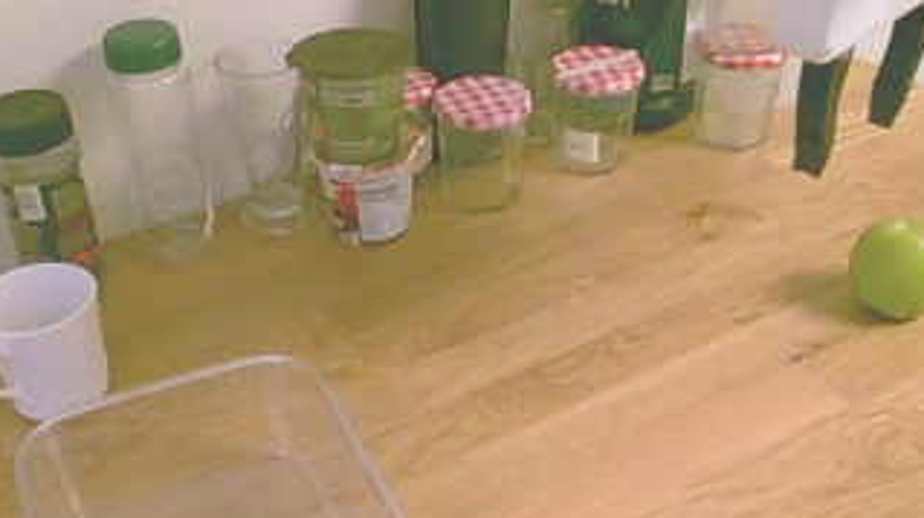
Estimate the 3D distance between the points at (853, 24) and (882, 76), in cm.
13.9
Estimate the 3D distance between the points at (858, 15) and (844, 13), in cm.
1.9
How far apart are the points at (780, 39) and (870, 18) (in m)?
0.056
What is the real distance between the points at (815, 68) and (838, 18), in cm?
5.9
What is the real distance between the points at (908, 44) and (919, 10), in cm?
2.4
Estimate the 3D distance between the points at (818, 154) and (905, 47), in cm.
9.8
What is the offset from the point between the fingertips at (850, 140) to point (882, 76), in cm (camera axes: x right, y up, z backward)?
2.3, 4.3, -0.6
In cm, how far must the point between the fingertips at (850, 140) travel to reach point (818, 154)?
5.2
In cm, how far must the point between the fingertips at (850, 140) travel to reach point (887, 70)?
5.3
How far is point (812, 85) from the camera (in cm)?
68.6
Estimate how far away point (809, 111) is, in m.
0.700
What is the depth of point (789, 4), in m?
0.626
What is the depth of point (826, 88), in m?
0.679
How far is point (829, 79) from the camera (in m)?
0.673
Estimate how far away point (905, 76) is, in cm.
74.5
